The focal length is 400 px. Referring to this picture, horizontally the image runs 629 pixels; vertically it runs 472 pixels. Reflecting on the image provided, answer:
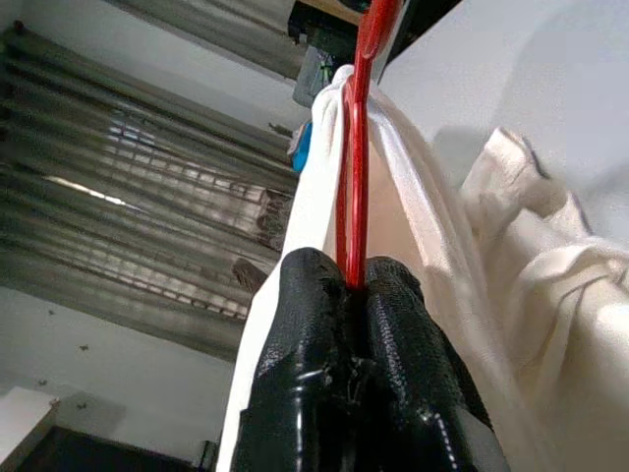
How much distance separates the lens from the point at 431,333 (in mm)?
66

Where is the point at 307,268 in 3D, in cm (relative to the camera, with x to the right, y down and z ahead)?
(-0.2, 0.7, 7.9)

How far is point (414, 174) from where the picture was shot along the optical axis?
0.129m

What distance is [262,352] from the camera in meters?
0.066

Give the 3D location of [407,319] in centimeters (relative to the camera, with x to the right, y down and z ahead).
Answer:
(1.6, 1.4, 6.8)

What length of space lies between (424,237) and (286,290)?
0.231 feet

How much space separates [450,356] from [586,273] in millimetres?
105

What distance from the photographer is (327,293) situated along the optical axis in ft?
0.235

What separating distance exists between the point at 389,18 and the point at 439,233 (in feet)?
0.226

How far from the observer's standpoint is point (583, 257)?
139 millimetres

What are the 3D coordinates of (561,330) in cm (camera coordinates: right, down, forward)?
(8.5, 3.3, 13.8)

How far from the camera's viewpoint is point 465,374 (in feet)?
0.205

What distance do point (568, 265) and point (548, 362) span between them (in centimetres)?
3.4

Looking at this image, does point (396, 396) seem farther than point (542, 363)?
No

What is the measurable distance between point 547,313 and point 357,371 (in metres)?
0.111

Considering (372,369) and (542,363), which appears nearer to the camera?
(372,369)

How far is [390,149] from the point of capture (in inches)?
5.12

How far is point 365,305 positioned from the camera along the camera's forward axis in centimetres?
7.9

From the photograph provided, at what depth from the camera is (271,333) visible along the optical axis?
68 millimetres

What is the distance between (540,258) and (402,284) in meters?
0.091
